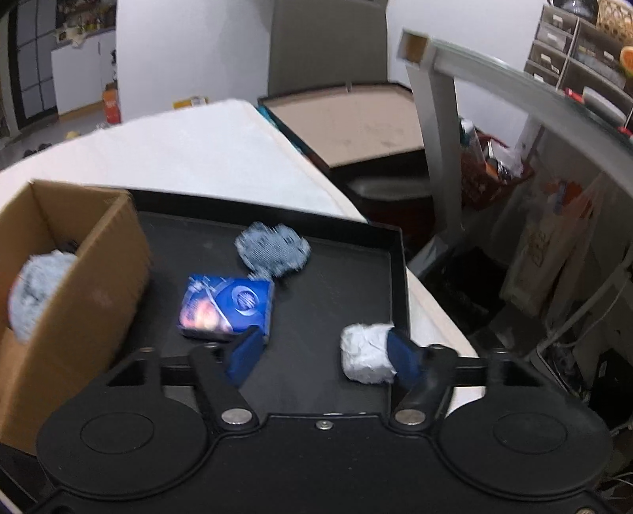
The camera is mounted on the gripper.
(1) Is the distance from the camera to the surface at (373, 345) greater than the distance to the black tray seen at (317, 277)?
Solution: Nope
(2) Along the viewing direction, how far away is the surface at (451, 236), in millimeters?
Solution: Around 580 mm
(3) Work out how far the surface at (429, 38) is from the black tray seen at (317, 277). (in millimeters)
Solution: Around 263 mm
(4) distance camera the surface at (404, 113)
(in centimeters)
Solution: Around 63.1 cm
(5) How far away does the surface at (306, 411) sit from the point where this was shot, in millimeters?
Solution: Around 193 mm
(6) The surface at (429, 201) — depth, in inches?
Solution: Around 20.8 in
